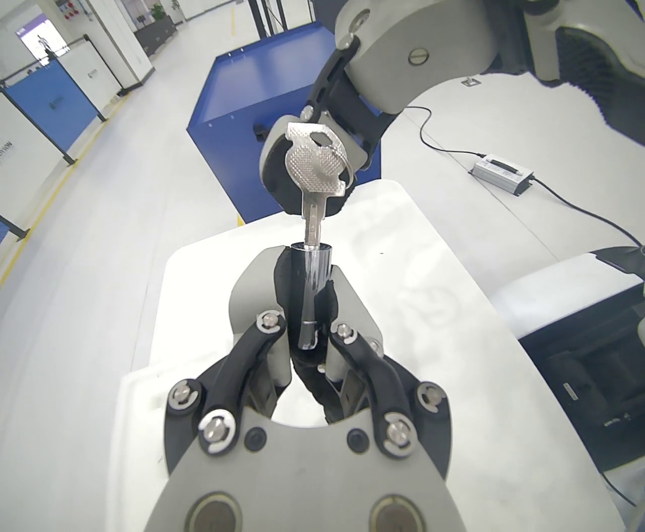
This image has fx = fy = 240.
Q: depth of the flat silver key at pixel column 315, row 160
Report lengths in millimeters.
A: about 101 mm
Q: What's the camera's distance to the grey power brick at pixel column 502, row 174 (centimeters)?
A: about 119.5 cm
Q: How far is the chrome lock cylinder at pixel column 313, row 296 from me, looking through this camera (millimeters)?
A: about 116 mm
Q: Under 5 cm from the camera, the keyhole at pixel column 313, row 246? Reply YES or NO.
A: NO
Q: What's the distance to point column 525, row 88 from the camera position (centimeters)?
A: about 169.7 cm
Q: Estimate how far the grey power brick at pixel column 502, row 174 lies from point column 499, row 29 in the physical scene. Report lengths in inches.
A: about 59.7 in
